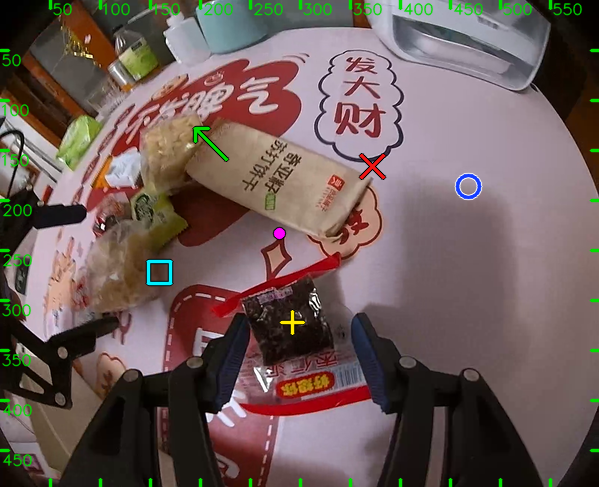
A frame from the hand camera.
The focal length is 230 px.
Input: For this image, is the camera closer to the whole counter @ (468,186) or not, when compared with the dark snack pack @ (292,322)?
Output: No.
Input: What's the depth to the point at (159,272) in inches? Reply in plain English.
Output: About 6.2 in.
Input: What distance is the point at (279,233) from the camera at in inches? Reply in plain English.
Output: Looks like 5.8 in.
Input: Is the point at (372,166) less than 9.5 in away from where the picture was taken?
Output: Yes.
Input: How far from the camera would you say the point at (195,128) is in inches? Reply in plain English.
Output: It's 6.3 in away.
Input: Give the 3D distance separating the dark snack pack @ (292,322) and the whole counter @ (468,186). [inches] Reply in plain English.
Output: Roughly 6.2 in.
